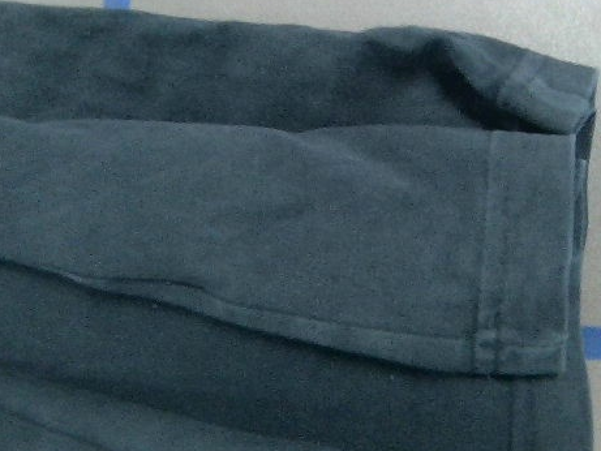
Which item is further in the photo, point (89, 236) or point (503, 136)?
point (89, 236)

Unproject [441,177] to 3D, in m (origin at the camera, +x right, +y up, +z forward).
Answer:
(0.042, 0.014, 0.175)

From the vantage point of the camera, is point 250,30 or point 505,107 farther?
point 250,30

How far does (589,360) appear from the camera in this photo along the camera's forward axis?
17.9 centimetres

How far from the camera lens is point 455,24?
0.187 meters

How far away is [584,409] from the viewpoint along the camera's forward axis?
167 mm

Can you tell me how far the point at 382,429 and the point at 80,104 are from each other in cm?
14.3

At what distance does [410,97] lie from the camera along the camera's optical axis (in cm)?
18.4

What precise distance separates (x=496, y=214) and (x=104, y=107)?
0.132m

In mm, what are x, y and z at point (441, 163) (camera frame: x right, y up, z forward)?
(42, 18, 176)

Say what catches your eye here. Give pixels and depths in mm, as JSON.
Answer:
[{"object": "hemmed sleeve", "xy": [527, 244], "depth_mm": 167}]

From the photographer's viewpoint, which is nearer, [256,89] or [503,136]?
[503,136]

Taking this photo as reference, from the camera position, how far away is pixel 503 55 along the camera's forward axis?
176mm

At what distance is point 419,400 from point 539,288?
1.84 inches

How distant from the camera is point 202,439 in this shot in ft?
0.615

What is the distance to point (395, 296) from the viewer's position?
175mm

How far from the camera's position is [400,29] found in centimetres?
18.3

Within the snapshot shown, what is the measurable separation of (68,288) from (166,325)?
3.5 cm
